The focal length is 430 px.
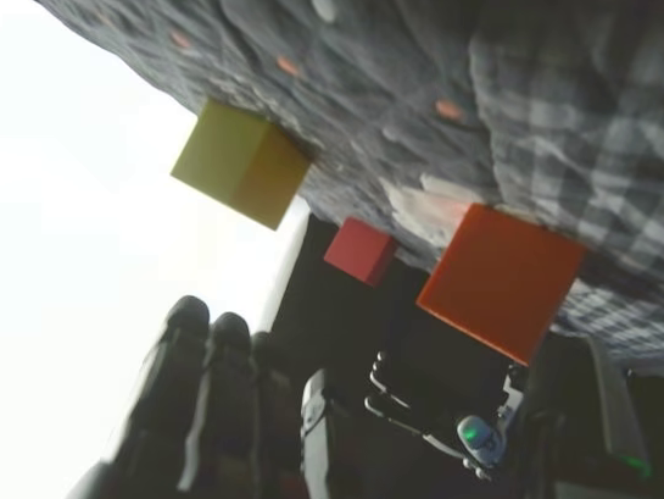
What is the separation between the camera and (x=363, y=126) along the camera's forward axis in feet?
0.455

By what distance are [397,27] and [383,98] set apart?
29mm

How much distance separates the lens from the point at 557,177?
100 mm

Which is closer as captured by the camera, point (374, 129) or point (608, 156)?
point (608, 156)

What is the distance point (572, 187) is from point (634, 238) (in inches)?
1.08

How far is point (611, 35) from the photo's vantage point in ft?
0.206

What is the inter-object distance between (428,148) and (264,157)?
0.358ft

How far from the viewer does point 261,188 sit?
8.91 inches

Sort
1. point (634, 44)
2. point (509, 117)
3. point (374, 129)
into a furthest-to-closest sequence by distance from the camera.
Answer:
point (374, 129)
point (509, 117)
point (634, 44)

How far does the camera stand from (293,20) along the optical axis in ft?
0.331

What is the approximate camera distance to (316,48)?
0.106 m

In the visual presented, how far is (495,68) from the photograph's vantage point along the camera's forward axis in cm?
7.6

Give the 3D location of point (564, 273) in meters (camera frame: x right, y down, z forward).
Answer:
(0.082, 0.008, 0.143)

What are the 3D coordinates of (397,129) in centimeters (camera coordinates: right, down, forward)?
(1.9, -3.4, 12.6)

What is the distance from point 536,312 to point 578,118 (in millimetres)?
88

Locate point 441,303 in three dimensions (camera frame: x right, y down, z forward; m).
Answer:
(0.042, 0.020, 0.159)

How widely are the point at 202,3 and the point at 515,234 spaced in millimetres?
120

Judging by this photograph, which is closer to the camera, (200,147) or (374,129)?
(374,129)

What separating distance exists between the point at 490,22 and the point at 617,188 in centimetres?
4.9

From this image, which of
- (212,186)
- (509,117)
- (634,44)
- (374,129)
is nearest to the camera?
(634,44)

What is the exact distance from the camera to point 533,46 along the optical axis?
0.070m

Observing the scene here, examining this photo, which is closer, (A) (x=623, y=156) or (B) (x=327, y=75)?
(A) (x=623, y=156)

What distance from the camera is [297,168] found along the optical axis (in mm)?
242
